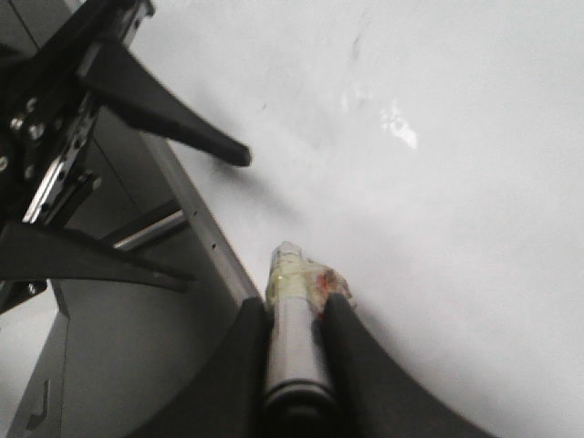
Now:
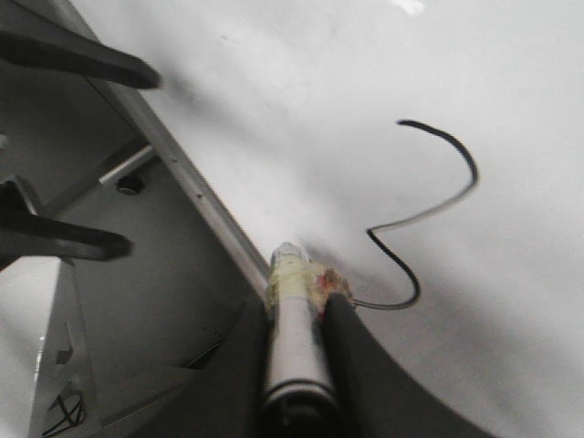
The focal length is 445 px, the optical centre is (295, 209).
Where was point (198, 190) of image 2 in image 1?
[213, 240]
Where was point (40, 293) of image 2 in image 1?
[30, 344]
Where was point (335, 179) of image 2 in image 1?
[346, 227]
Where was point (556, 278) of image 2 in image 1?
[546, 313]
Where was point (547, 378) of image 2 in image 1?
[541, 414]
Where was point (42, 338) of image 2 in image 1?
[20, 396]
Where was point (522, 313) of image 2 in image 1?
[516, 348]
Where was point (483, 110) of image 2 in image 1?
[479, 166]
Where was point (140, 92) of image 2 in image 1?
[172, 154]
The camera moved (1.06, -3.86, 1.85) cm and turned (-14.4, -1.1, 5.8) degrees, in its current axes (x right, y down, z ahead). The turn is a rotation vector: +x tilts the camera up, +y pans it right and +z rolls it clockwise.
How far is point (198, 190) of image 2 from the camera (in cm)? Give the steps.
Match in image 1: (213, 240)
Lens distortion: small
Corrected for the turn = (213, 240) rotated by (14.4, 1.1, -5.8) degrees = (219, 135)
Shift in y = 135 − 190 = -55 px
Pixels from centre = 135 − 209 = -74 px
Depth = (focal length × move down − pixels from centre × move ahead) ÷ shift = (445 × (-3.86) − (-74) × 1.85) ÷ (-55) = (-1717.7 − (-136.9)) ÷ (-55) = -1580.8 ÷ (-55) = 28.7 cm
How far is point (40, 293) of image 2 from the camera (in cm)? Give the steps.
Match in image 1: (30, 344)
Lens distortion: small
Corrected for the turn = (30, 344) rotated by (14.4, 1.1, -5.8) degrees = (63, 251)
Shift in y = 251 − 293 = -42 px
Pixels from centre = 251 − 209 = 42 px
Depth = (focal length × move down − pixels from centre × move ahead) ÷ shift = (445 × (-3.86) − 42 × 1.85) ÷ (-42) = (-1717.7 − 77.7) ÷ (-42) = -1795.4 ÷ (-42) = 42.7 cm
